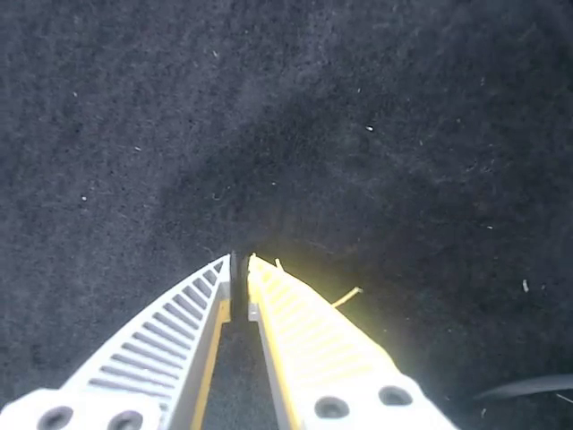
How far is it from the surface at x=413, y=106 over to the surface at x=273, y=257, in cm? Digits only.

6.0

How far apart, point to point, are the surface at x=295, y=48 and the surface at x=567, y=271, in cm? Digits only.

10.3

distance the surface at x=248, y=397 and the surface at x=413, y=262
Use cm. Digits only.

6.6

Please report the distance between the lens and the surface at x=567, y=271. Use cm. Digits only.

12.1

What's the z-distance of the surface at x=248, y=397 from the camera, in cm? Digits only.

12.8

Depth estimate for the surface at x=280, y=234, please. Use cm. Digits only.

12.3

How far away does the surface at x=413, y=262 sit from the point where this was shot, in cm? Digits only.

12.2

